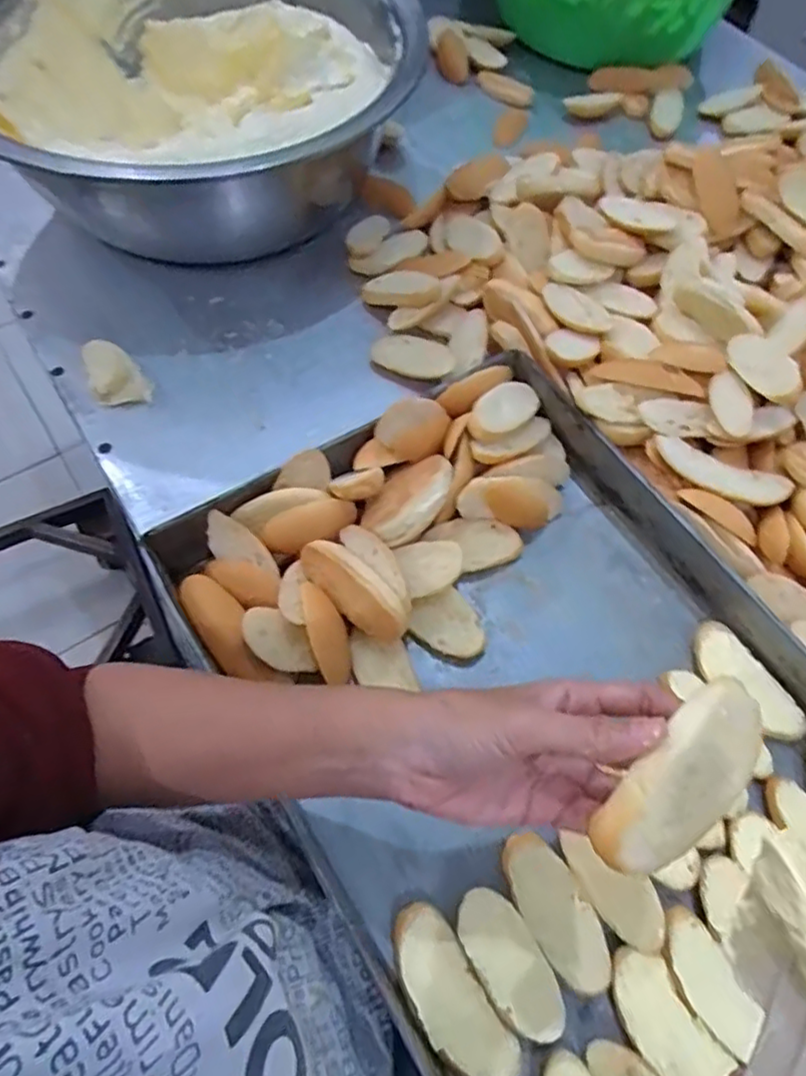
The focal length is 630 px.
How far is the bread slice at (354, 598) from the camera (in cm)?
47.8
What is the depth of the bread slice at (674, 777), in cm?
26.9
